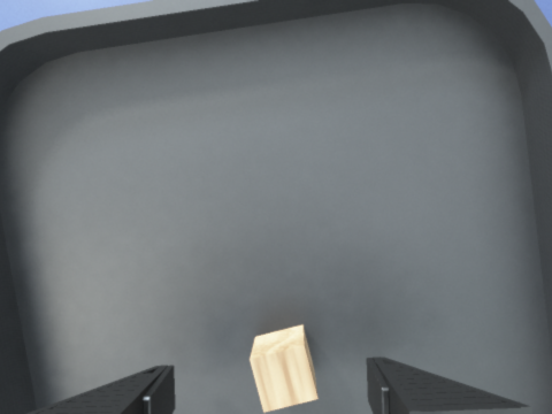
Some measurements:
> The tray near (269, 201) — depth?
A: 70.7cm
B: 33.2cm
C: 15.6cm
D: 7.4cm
C
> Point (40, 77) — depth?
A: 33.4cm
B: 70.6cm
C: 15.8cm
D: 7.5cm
C
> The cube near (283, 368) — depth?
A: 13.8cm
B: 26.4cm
A
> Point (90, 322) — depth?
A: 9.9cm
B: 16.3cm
B
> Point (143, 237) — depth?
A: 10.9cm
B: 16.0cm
B
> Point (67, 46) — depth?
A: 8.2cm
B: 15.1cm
B
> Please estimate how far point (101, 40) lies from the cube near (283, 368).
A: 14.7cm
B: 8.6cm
A
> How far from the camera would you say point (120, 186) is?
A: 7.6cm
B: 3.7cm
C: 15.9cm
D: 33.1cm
C
